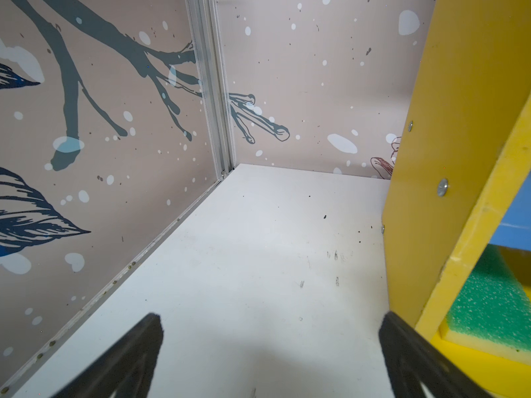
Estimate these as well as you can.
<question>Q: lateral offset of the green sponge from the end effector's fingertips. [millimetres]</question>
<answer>right by 176</answer>
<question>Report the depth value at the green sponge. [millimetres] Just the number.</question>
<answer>176</answer>
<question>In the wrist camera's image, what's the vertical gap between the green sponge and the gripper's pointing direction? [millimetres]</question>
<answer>down by 76</answer>
